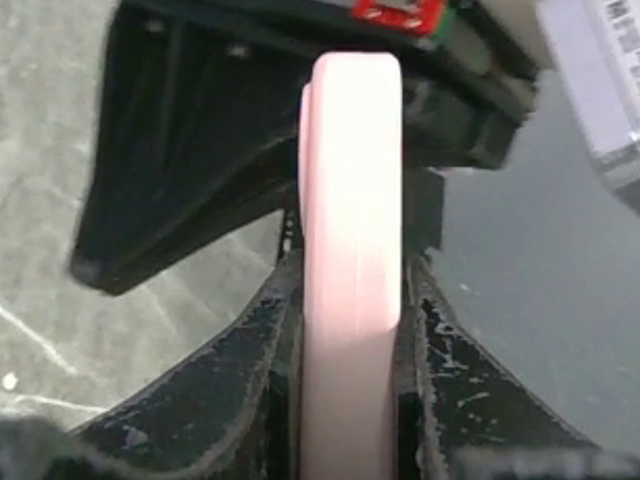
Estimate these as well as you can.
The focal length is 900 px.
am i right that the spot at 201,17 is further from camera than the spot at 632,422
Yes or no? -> No
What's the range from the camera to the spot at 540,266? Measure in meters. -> About 0.706 metres
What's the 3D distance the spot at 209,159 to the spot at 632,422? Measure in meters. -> About 0.559 metres
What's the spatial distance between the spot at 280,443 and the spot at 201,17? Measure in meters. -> About 0.147 metres
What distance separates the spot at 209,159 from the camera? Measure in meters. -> About 0.225 metres
